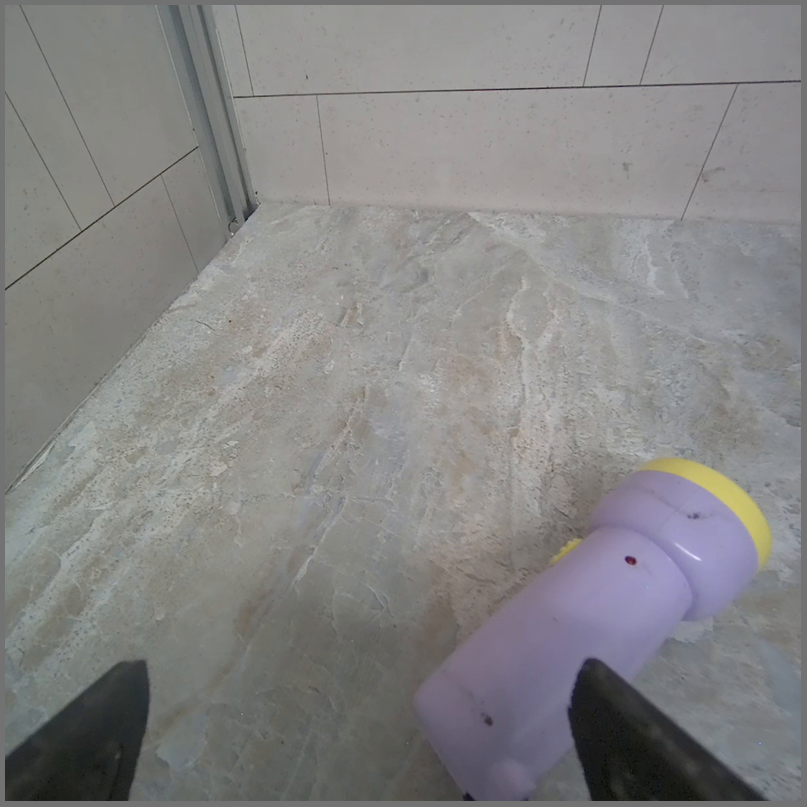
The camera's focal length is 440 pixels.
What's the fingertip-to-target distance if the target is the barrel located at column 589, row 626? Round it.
3 inches
